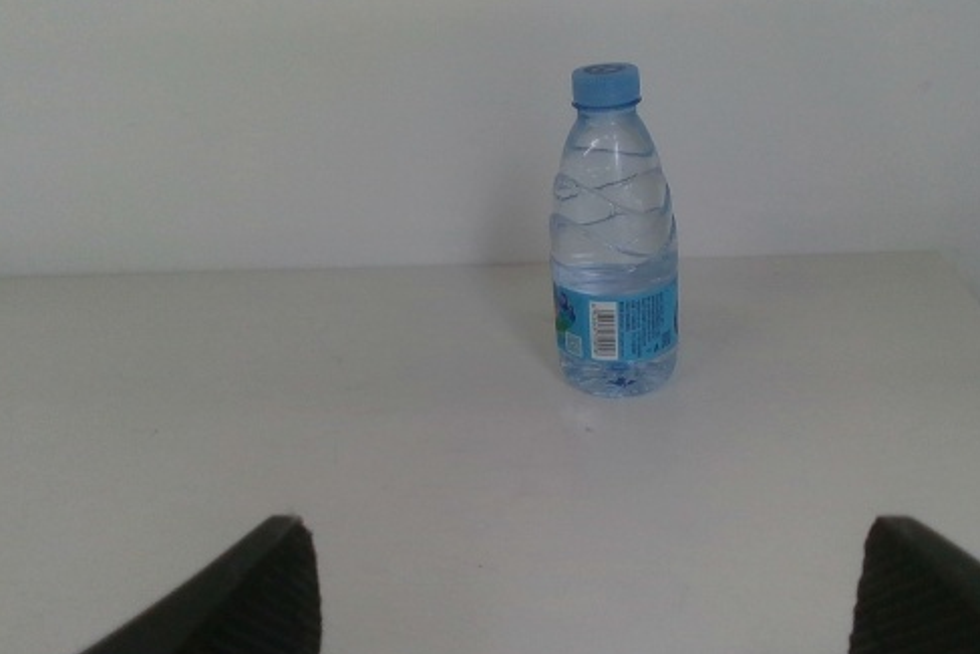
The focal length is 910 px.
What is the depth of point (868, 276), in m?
0.613
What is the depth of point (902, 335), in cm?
53.5
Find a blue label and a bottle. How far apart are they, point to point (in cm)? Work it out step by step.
Blue label: pixel (610, 327), depth: about 46.6 cm
Bottle: pixel (614, 256), depth: about 45.3 cm
Gap in the image plane: about 3.5 cm
Depth gap = 46.6 - 45.3 = 1.3 cm
Distance = sqrt(gap in the image plane^2 + depth gap^2) = sqrt(3.5^2 + 1.3^2) = 3.7 cm
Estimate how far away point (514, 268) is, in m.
0.655
